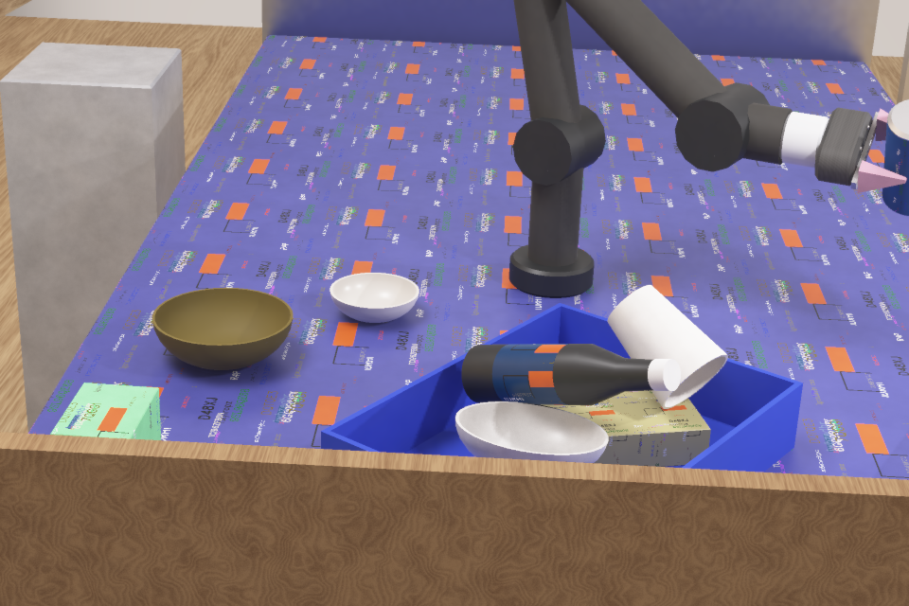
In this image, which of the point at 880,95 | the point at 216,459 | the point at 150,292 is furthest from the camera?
the point at 880,95

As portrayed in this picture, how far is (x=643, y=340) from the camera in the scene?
1609 millimetres

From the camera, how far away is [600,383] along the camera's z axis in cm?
151.6

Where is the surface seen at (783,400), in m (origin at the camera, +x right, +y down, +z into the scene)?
(0.329, 0.097, 1.605)

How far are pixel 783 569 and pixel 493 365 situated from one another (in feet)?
2.132

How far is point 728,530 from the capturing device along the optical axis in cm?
95.8

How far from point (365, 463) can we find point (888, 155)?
3.129 feet

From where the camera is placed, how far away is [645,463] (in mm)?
1606

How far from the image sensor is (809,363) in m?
1.853

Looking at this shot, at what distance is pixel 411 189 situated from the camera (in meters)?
2.342

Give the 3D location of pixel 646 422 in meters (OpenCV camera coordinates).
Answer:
(0.193, 0.120, 1.612)

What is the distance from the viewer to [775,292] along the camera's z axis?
2.041 m

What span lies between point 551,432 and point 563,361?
0.081m

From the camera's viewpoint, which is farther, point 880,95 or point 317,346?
point 880,95

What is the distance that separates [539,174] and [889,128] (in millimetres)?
440

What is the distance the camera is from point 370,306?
6.385 ft

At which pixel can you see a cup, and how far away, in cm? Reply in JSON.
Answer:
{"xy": [666, 338], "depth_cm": 160.0}

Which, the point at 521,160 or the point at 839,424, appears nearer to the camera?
the point at 839,424
